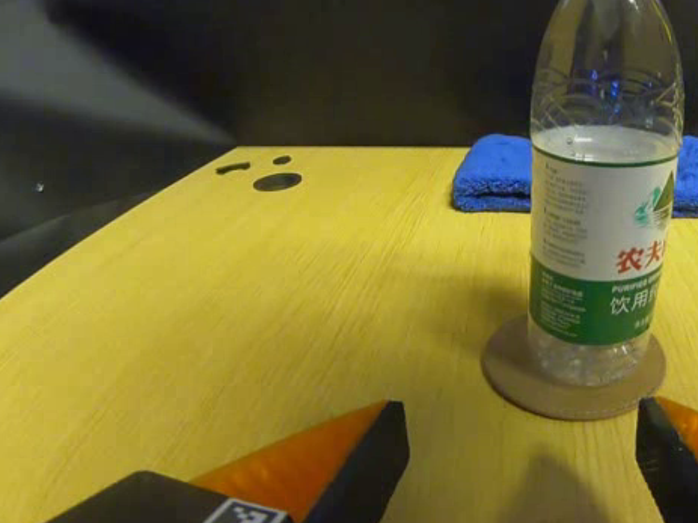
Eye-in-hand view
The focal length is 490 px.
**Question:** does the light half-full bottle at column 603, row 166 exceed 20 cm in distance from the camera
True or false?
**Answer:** False

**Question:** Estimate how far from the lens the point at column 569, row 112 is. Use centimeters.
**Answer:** Approximately 14.6 cm

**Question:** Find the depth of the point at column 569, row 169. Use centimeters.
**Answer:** Approximately 15.4 cm

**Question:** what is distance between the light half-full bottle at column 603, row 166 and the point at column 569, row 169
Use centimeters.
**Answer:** Approximately 1.3 cm

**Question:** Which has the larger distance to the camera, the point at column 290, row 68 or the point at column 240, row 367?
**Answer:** The point at column 290, row 68

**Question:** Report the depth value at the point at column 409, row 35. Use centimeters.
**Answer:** Approximately 44.0 cm

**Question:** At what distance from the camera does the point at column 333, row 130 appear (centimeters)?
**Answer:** Approximately 55.0 cm

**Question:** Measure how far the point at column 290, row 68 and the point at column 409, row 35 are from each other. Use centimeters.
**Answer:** Approximately 14.4 cm

